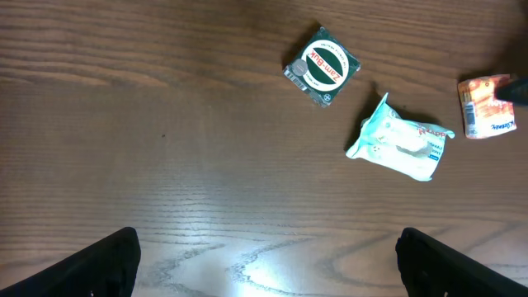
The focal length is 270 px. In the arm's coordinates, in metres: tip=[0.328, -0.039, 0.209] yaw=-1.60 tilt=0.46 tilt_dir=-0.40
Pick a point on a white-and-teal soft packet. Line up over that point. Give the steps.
White-and-teal soft packet: pixel (400, 143)
Spot straight below the gripper: (231, 173)
Gap right in the image ~ 0.190 m
Gap up in the image ~ 0.036 m
Image right, in the arm's axes = (cos(yaw), sin(yaw)) = (cos(-1.60), sin(-1.60)) = (-0.029, -1.000)
Image up, in the arm's axes = (-sin(yaw), cos(yaw)) = (1.000, -0.029)
Move = gap right * image right + gap up * image up = 0.190 * (-0.029, -1.000) + 0.036 * (1.000, -0.029) = (0.030, -0.191) m
Goal = tip + move = (0.328, -0.039) + (0.030, -0.191) = (0.358, -0.230) m
Distance to move = sqrt(0.030**2 + (-0.191)**2) = 0.193 m
Lined up to begin with (within 0.02 m)? 0.193 >= 0.02, so no
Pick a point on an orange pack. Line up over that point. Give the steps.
Orange pack: pixel (488, 111)
Spot straight below the gripper: (231, 173)
Gap right in the image ~ 0.320 m
Gap up in the image ~ 0.076 m
Image right, in the arm's axes = (cos(yaw), sin(yaw)) = (cos(-1.60), sin(-1.60)) = (-0.029, -1.000)
Image up, in the arm's axes = (-sin(yaw), cos(yaw)) = (1.000, -0.029)
Move = gap right * image right + gap up * image up = 0.320 * (-0.029, -1.000) + 0.076 * (1.000, -0.029) = (0.067, -0.322) m
Goal = tip + move = (0.328, -0.039) + (0.067, -0.322) = (0.395, -0.361) m
Distance to move = sqrt(0.067**2 + (-0.322)**2) = 0.329 m
Lined up to begin with (within 0.02 m)? 0.329 >= 0.02, so no
